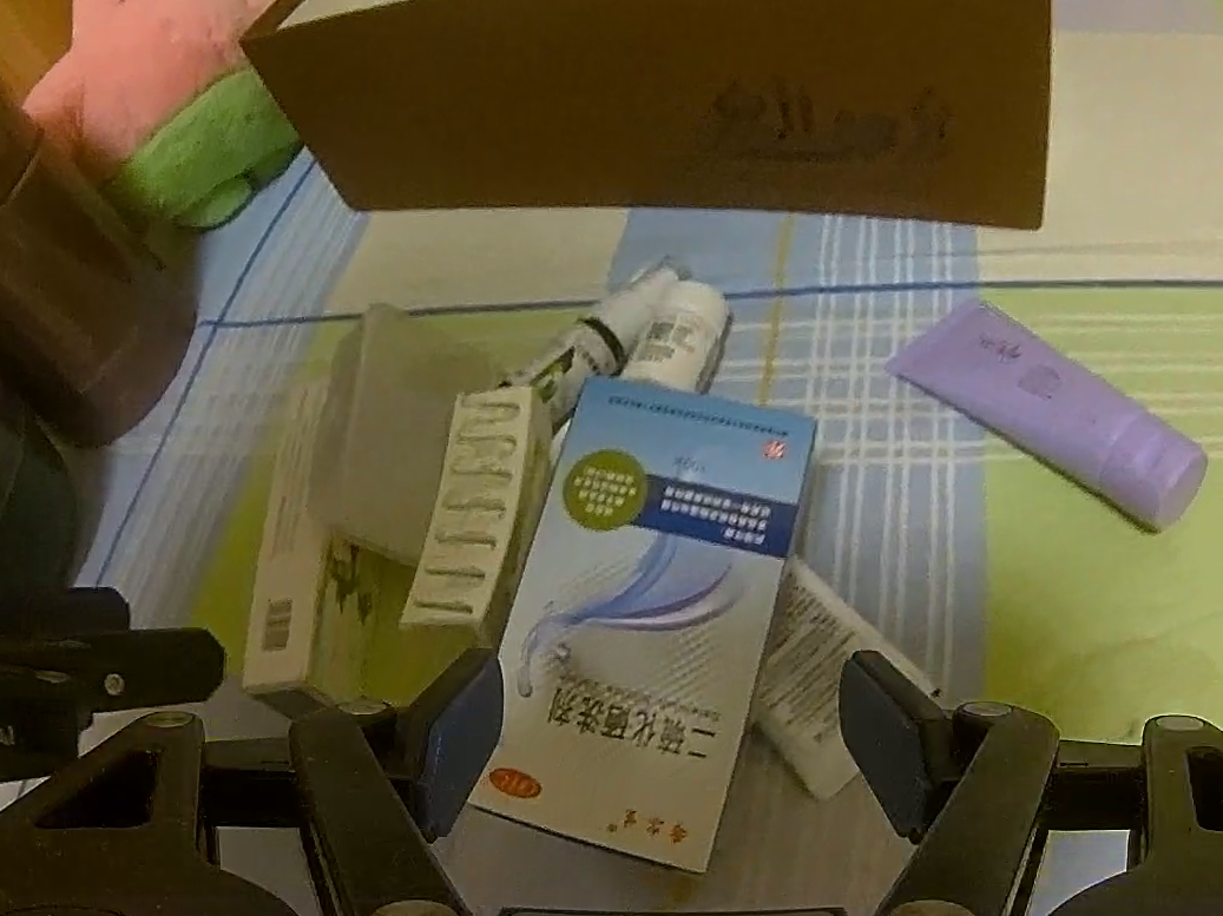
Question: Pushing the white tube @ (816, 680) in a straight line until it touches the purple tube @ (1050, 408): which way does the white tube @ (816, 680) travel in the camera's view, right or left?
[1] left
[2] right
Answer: 2

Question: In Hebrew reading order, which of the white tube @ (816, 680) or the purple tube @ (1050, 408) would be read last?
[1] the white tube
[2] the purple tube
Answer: 1

